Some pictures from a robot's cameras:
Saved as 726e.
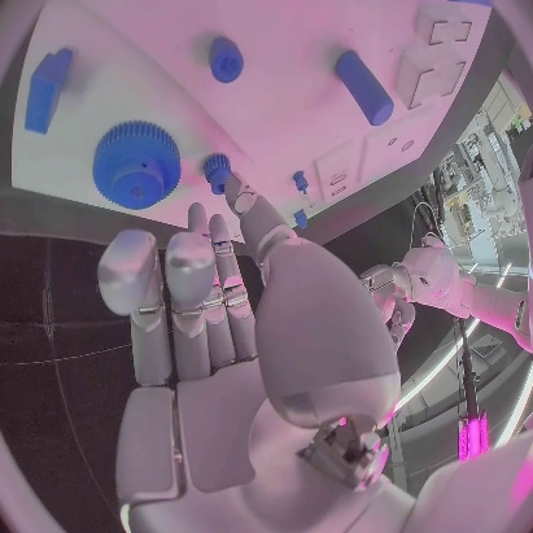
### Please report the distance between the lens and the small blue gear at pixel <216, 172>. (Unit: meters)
0.122 m

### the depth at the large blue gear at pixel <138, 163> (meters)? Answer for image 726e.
0.079 m

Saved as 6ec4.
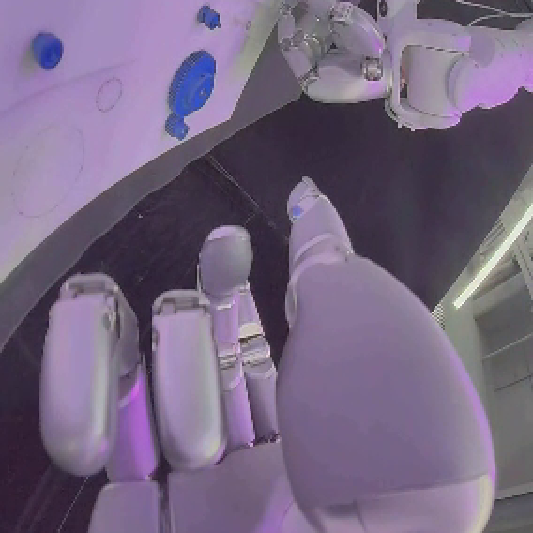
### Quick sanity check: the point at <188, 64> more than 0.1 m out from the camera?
Yes

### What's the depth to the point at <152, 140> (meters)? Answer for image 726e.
0.077 m

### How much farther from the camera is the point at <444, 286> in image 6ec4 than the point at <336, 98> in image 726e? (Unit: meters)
1.039 m

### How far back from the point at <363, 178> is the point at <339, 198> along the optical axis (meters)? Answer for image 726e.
0.060 m

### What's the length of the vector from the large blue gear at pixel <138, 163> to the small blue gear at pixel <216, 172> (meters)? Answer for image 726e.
0.058 m

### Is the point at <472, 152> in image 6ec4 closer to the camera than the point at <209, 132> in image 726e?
No

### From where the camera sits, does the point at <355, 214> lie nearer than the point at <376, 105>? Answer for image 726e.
No

